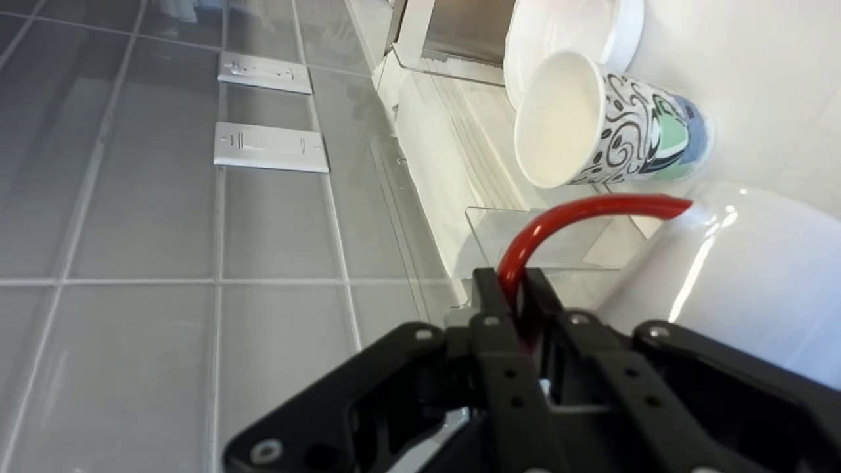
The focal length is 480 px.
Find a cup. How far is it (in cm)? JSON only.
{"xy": [608, 130], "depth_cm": 27.7}
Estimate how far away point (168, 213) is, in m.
0.41
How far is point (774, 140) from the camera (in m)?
0.29
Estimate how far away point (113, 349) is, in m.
0.32
